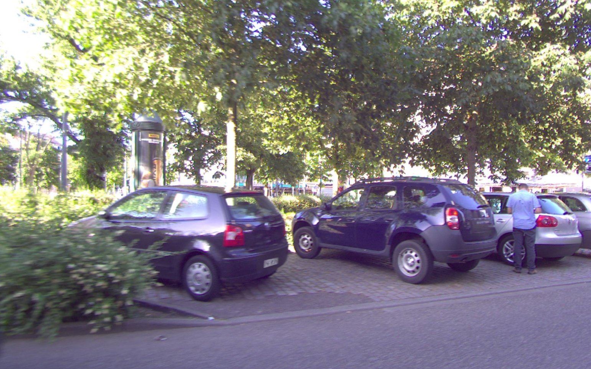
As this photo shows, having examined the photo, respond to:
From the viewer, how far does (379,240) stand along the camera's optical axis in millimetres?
6598

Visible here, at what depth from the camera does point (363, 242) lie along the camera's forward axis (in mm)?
6828

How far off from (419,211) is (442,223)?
43 centimetres

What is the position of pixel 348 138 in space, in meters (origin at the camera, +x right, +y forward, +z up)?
(1.41, 10.09, 1.19)

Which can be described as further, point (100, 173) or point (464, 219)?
point (100, 173)

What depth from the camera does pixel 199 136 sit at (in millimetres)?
20416

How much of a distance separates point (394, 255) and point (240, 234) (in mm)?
2731

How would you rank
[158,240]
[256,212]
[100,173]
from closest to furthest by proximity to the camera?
[158,240] < [256,212] < [100,173]

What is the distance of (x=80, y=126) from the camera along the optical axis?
33.6 metres

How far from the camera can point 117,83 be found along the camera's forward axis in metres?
8.38

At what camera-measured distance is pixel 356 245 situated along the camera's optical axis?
7.00 m

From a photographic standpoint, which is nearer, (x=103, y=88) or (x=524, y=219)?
(x=524, y=219)

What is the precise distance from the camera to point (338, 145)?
17.9 meters

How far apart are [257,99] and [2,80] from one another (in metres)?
32.0

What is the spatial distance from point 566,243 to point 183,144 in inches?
688

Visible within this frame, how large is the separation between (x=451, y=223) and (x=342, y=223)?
2.13 m

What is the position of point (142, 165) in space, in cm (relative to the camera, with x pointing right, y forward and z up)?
(-695, 1734, 82)

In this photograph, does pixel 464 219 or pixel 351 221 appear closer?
pixel 464 219

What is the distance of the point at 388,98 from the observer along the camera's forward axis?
7.49m

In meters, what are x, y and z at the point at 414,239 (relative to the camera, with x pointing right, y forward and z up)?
(1.91, 6.00, -0.84)

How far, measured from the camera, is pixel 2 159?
7154 centimetres

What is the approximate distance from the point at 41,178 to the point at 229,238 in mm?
81687

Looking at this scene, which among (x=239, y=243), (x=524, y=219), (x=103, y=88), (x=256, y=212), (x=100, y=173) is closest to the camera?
(x=239, y=243)
